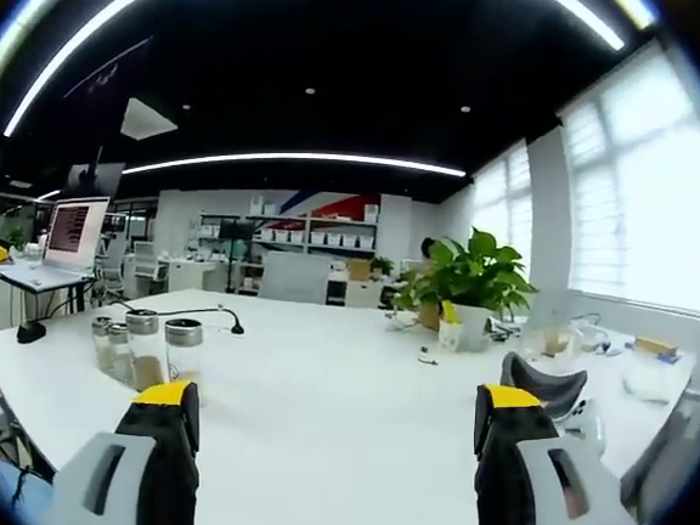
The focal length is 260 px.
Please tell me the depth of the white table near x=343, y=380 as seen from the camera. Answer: 0.45 m
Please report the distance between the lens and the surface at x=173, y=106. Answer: 2.05 m
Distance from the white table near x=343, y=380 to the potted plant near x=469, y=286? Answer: 0.46 m
